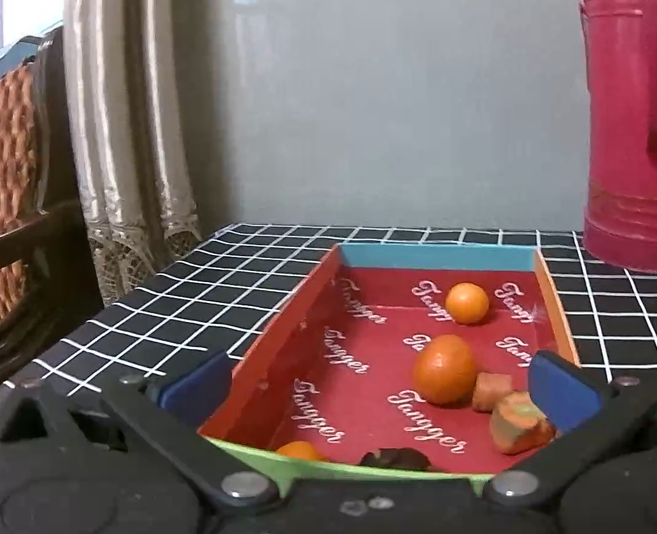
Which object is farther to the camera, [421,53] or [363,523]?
[421,53]

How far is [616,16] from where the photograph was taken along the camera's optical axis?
0.317 metres

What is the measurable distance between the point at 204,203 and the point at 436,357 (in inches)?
23.20

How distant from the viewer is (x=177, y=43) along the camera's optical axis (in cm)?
66.4

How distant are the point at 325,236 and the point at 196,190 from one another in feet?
0.928

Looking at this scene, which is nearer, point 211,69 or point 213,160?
point 211,69

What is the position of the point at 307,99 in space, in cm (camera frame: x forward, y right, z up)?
(61.6, -3.3, 23.5)

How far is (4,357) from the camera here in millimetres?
593

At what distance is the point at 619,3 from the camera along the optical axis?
307 millimetres

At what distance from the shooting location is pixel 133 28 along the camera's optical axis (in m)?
0.565

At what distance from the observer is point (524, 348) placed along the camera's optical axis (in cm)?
30.0

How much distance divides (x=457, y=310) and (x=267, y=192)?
43.2cm

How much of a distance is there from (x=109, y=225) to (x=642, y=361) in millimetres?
662

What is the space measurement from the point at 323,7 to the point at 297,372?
0.499 meters

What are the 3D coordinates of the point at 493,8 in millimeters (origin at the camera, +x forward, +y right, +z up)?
(476, 198, 321)

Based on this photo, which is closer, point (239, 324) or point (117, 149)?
point (239, 324)

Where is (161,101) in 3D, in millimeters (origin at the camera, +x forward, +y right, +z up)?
(606, -249, 236)

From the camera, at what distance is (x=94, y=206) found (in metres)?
0.621

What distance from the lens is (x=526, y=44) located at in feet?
1.565

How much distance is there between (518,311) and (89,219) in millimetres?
602

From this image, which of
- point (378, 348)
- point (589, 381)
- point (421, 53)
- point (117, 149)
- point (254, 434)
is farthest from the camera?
point (117, 149)

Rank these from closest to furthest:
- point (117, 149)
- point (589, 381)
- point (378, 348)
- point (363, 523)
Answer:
1. point (363, 523)
2. point (589, 381)
3. point (378, 348)
4. point (117, 149)

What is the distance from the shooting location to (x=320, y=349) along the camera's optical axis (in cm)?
33.3
